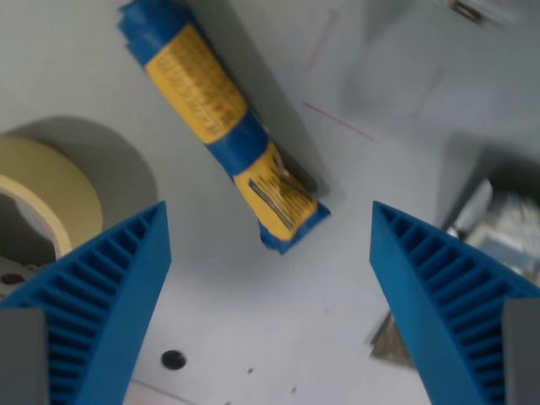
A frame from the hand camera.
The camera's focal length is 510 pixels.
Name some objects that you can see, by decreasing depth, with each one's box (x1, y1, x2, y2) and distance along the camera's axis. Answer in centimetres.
1. masking tape roll: [0, 138, 103, 258], 26.5 cm
2. blue and yellow tube: [119, 0, 330, 254], 23.9 cm

